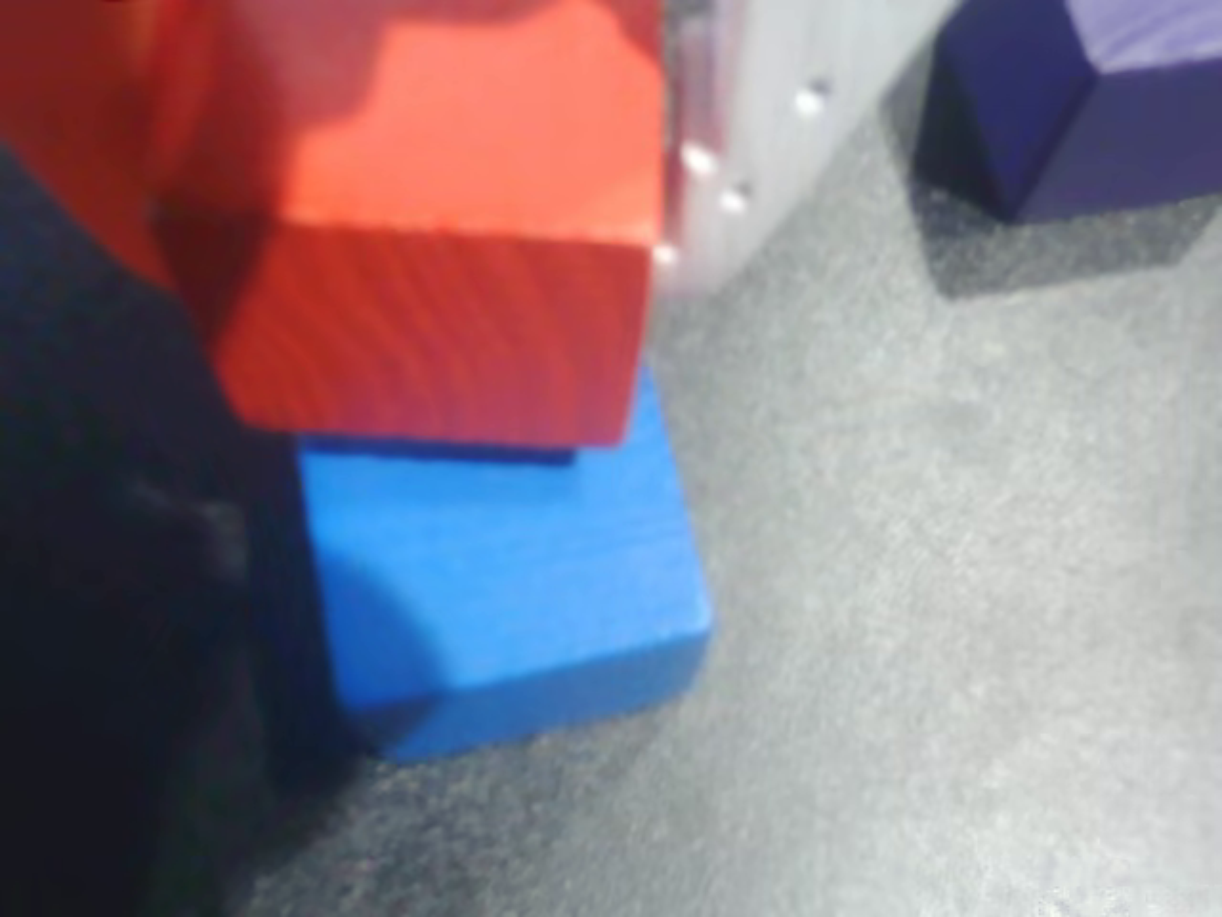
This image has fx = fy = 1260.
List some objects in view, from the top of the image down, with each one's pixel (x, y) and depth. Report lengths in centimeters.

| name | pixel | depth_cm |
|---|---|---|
| purple wooden block | [1035, 109] | 13.8 |
| blue wooden block | [470, 600] | 10.6 |

